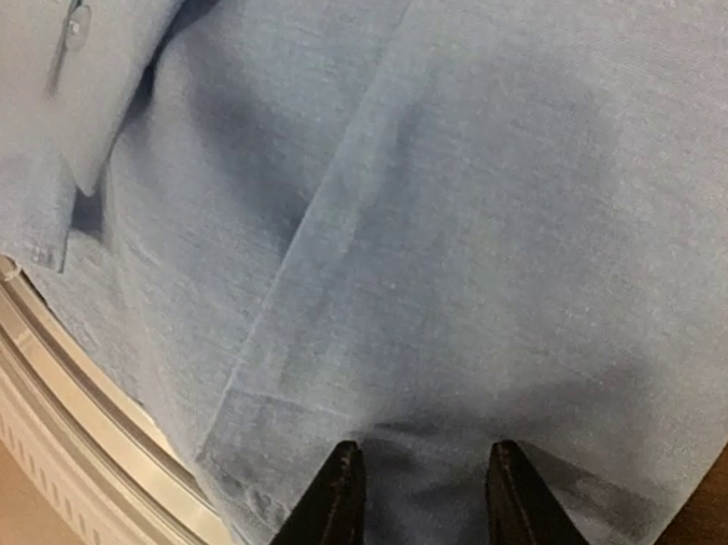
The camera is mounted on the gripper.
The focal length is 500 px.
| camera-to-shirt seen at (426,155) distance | 9 centimetres |
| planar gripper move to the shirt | 0 centimetres to the left, 6 centimetres up |
